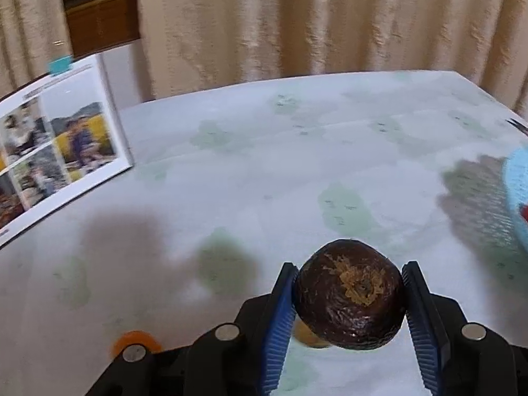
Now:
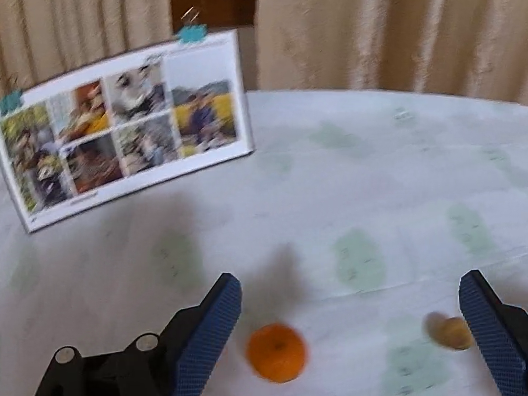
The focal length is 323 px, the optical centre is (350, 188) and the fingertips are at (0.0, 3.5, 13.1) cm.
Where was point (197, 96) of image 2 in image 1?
[73, 122]
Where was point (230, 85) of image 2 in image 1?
[101, 105]
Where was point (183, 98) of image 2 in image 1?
[61, 127]
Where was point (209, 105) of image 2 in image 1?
[84, 129]
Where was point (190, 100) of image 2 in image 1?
[67, 127]
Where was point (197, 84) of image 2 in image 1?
[72, 110]
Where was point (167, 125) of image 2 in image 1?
[52, 155]
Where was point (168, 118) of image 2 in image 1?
[51, 148]
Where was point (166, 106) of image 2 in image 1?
[48, 137]
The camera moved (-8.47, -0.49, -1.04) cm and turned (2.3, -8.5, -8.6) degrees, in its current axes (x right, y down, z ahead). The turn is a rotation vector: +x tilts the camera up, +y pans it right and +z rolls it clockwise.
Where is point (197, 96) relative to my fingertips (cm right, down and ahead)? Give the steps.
Match in image 1: (73, 122)
Lens distortion: too large to triangulate
Estimated depth ≈ 29.8 cm
Right of the camera ≈ -15.9 cm
Down from the camera ≈ -9.6 cm
From the fingertips = (right, down, depth) - fingertips = (-15.9, -9.6, 29.8) - (0.0, 3.5, 13.1) = (-15.9, -13.1, 16.7) cm
Between the fingers? no
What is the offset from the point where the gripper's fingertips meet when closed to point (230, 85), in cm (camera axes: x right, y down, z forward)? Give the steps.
Match in image 1: (101, 105)
Lens distortion: too large to triangulate
Estimated depth ≈ 31.5 cm
Right of the camera ≈ -12.8 cm
Down from the camera ≈ -11.1 cm
From the fingertips = (right, down, depth) - fingertips = (-12.8, -11.1, 31.5) - (0.0, 3.5, 13.1) = (-12.8, -14.6, 18.4) cm
Between the fingers? no
